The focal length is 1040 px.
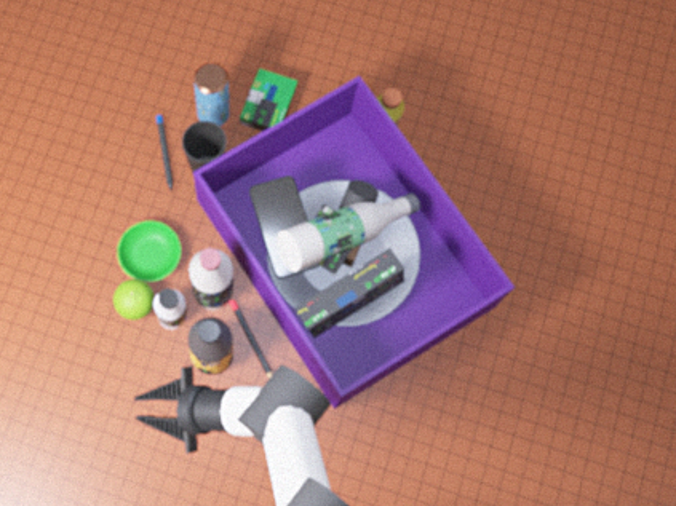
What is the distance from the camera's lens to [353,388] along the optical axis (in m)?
1.47

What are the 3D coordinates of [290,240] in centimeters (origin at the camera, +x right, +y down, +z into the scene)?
(-6.8, -1.8, 146.4)

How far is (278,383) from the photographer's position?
1.18 meters

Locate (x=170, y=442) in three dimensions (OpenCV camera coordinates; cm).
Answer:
(-25.2, 28.7, 154.3)

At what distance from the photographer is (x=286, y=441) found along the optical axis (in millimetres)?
1123

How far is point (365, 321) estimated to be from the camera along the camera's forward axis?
1.60m

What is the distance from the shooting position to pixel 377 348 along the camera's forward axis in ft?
5.29

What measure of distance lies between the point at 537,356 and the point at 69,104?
0.85 m

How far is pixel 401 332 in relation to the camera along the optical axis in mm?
1622

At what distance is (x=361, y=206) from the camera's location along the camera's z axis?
1.53 metres

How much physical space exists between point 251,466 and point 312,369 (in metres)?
0.17

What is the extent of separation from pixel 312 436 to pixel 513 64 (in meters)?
0.88

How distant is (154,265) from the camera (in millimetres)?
1619

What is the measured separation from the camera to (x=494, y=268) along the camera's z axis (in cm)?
154.4

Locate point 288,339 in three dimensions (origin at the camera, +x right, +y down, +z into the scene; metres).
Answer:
(-0.077, 0.134, 1.603)

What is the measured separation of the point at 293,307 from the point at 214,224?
18.1cm
